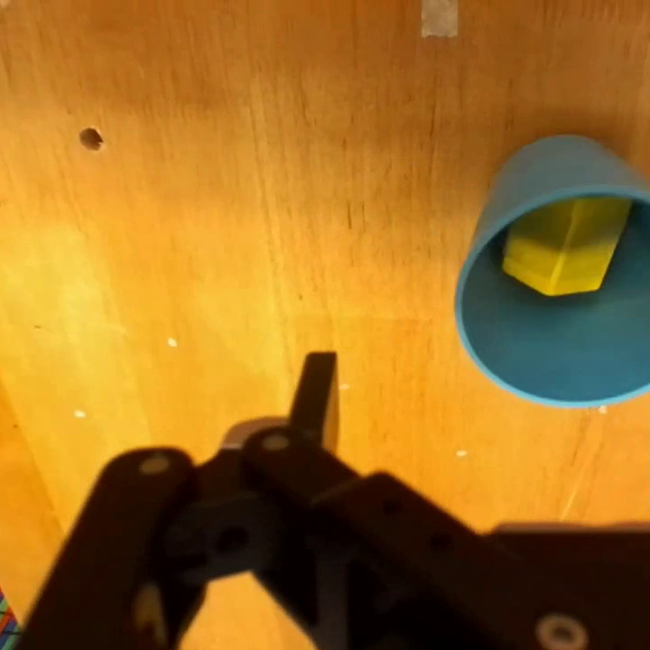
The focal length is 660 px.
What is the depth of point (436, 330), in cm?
31.5
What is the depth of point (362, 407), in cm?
34.4
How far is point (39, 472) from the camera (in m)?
0.396
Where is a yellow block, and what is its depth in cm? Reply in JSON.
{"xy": [563, 237], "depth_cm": 22.4}
